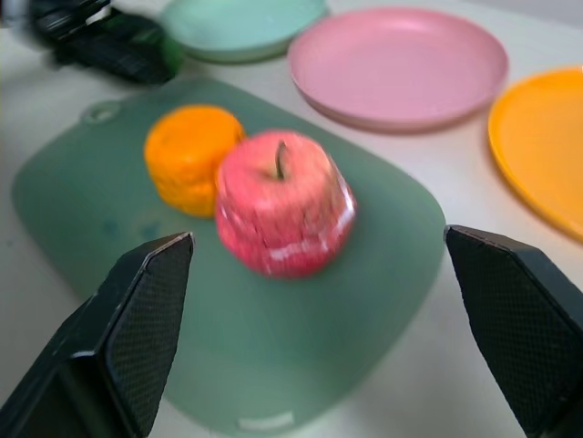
(1) Can you tell how far the apple seen at (x=281, y=200) is from the camera (cm)?
Solution: 17.1 cm
(2) Can you tell how far the surface at (x=422, y=174) is from the camera (cm)?
Solution: 26.3 cm
(3) Can you tell how far the surface at (x=58, y=271) is from the camera (cm)?
Solution: 23.0 cm
(4) Can you tell how far the surface at (x=399, y=94) is from the camera (cm)?
Solution: 32.3 cm
(5) Can you tell how far the surface at (x=466, y=304) is from the camera (cm)?
Solution: 9.2 cm
(6) Can you tell how far the surface at (x=478, y=146) is from the camera (cm)?
Solution: 27.6 cm
(7) Checking: how far is the surface at (x=546, y=413) from the surface at (x=58, y=271) (cm)?
Solution: 25.5 cm
(8) Give the depth of the surface at (x=189, y=193) relative to the camera. [cm]
Solution: 22.2 cm
